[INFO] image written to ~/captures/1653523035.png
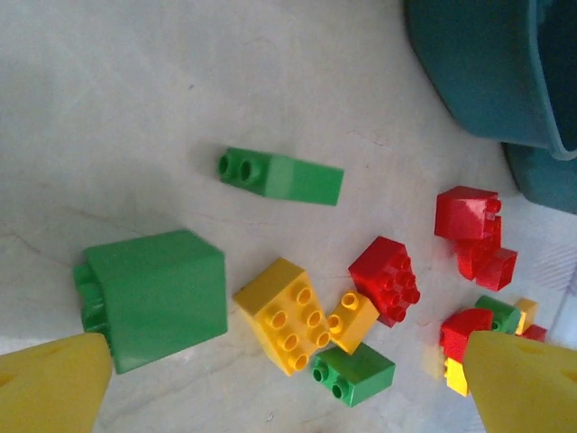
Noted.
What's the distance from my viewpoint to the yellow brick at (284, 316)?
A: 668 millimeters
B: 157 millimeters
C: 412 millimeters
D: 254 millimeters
B
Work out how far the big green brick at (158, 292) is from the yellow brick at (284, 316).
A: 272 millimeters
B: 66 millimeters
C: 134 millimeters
B
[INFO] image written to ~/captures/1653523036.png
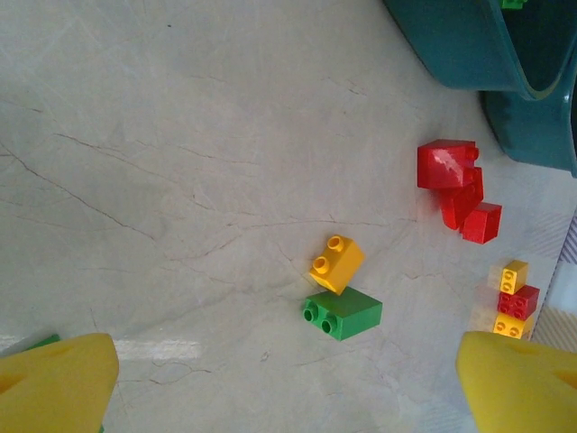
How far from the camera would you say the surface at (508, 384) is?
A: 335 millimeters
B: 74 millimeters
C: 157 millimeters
B
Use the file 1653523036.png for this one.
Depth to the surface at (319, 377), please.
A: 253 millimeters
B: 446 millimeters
A
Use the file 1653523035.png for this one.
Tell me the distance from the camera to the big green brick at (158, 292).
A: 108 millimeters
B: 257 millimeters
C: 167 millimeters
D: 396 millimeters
A
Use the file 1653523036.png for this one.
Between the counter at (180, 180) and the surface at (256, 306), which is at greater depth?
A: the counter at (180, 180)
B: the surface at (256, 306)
B
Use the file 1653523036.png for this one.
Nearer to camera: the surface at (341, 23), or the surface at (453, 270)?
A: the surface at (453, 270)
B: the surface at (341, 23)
B
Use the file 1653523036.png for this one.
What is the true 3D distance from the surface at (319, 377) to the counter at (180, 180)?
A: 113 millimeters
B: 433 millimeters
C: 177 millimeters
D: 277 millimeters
C
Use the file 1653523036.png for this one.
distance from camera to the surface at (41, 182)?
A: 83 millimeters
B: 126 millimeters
B
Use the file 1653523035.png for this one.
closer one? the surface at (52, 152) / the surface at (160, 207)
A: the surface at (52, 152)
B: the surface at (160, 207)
A
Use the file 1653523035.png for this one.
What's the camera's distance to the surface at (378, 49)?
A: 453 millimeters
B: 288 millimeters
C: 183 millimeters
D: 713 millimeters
C
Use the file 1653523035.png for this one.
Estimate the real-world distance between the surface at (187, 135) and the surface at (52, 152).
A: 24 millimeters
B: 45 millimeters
B
